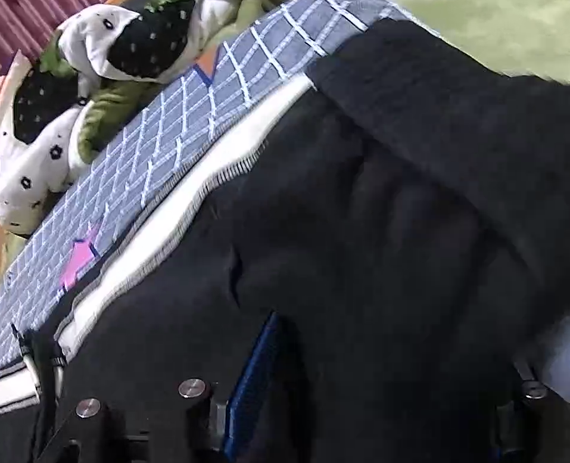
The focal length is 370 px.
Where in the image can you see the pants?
(414, 236)

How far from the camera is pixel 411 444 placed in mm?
84

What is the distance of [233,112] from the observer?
13.51 inches

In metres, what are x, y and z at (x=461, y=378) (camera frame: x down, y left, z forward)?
(0.039, -0.044, 0.082)

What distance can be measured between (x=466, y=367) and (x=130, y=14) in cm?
68.3

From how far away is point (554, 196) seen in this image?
71 mm

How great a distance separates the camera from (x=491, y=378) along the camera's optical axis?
0.077 m

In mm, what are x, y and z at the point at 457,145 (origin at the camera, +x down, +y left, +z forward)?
(-24, -46, 90)

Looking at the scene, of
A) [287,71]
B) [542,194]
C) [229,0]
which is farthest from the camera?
[229,0]

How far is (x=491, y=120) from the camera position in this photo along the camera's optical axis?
0.284 feet

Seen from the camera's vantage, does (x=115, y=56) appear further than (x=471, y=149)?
Yes

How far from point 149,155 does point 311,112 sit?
0.321 metres

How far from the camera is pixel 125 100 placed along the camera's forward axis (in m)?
0.591

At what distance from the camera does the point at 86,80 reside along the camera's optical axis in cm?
55.7

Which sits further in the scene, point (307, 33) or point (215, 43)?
point (215, 43)

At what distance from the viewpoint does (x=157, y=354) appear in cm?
16.4

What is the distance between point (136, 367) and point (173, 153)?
24.9 cm

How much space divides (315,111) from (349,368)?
0.099 metres
